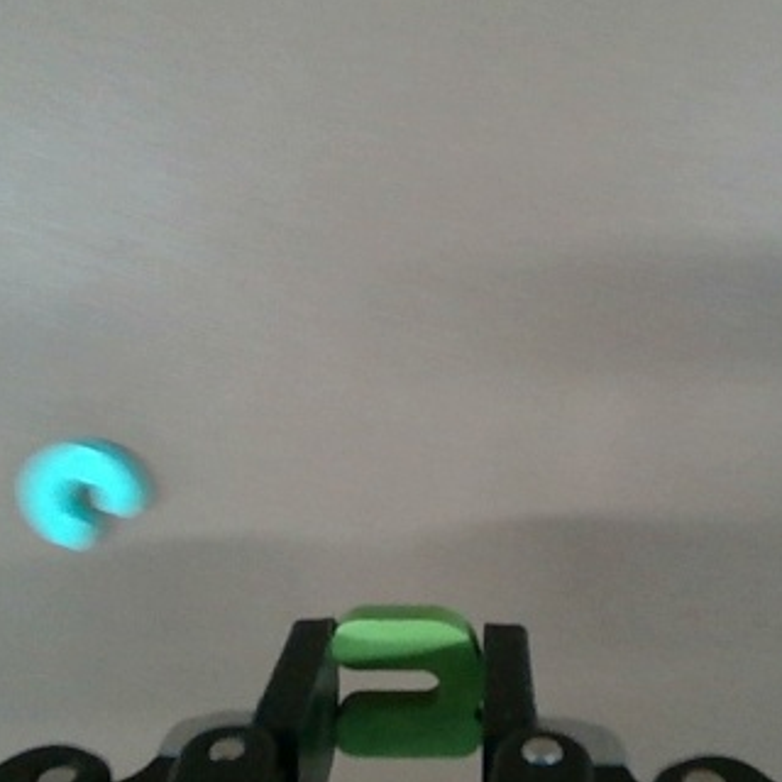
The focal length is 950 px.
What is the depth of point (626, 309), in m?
0.232
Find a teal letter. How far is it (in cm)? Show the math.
Position in the image: (79, 497)
Edge pixels: (28, 524), (129, 455)
Size in the image = √((129 − 28)² + (524 − 455)²) = 122 px
Physical size ≈ 2.9 cm
Depth = focal length × physical size / size in the image = 950 × 2.9 / 122 = 22.6 cm
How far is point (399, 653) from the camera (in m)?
0.148
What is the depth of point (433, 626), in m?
0.148
